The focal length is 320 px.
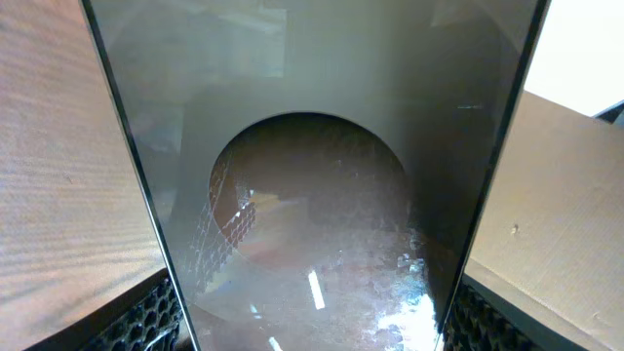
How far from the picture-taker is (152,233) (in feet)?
0.94

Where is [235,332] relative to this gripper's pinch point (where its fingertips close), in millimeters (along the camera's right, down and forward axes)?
(-25, 17, 7)

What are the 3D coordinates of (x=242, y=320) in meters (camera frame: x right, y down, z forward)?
(-0.023, 0.046, 0.100)

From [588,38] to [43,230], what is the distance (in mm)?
713

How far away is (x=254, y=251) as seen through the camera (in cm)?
8.9

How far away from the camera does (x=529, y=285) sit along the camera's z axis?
70.1 centimetres

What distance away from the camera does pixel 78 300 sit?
258mm

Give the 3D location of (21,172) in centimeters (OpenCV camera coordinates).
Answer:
(-16.0, -0.2, 17.1)

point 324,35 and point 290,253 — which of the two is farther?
point 290,253

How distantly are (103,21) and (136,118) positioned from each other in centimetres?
2.1

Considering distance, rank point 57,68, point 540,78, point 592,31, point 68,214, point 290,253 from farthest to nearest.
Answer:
1. point 540,78
2. point 592,31
3. point 68,214
4. point 57,68
5. point 290,253

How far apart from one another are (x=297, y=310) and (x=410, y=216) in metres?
0.04

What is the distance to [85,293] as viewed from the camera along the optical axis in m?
0.26

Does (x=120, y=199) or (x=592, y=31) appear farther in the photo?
(x=592, y=31)

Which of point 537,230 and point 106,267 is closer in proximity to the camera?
point 106,267

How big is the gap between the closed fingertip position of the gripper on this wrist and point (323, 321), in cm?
1.3

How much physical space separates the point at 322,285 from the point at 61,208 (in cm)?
19.7

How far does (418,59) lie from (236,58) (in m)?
0.04

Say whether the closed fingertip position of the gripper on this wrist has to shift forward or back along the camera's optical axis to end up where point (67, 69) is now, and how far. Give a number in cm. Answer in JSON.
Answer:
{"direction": "forward", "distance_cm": 6.6}

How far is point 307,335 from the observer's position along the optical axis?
0.10 metres

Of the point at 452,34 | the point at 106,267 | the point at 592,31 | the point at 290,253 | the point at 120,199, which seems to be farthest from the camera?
the point at 592,31

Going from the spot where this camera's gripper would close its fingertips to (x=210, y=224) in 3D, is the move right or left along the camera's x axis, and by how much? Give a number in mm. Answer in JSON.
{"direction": "left", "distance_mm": 28}

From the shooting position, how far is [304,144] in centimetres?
7.8

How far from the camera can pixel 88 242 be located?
9.18 inches

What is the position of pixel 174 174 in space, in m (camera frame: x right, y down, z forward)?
(-0.036, 0.000, 0.081)

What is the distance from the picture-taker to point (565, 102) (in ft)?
2.29

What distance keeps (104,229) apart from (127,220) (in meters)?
0.02
